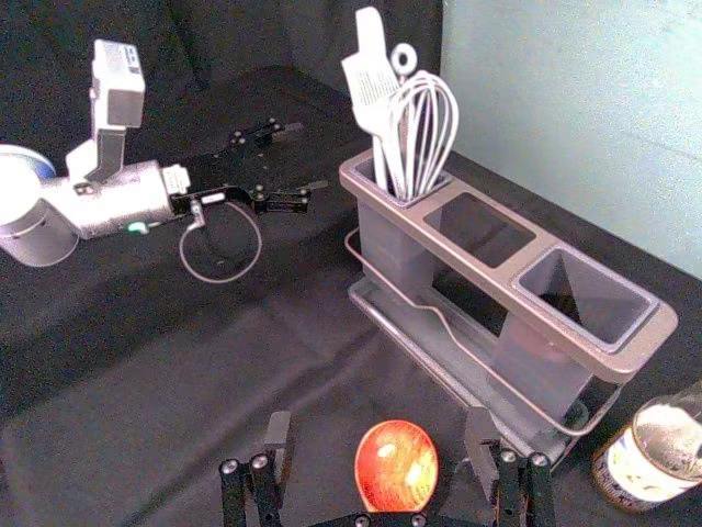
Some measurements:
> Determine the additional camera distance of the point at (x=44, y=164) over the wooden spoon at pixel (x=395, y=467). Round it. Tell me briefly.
0.06 meters farther.
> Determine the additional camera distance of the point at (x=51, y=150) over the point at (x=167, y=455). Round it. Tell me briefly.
0.35 meters farther.
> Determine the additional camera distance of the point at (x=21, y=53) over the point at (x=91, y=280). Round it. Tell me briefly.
0.13 meters farther.
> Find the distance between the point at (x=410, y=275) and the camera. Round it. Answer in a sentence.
It's 0.36 meters away.
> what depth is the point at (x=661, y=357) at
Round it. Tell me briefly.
Depth: 0.39 meters.
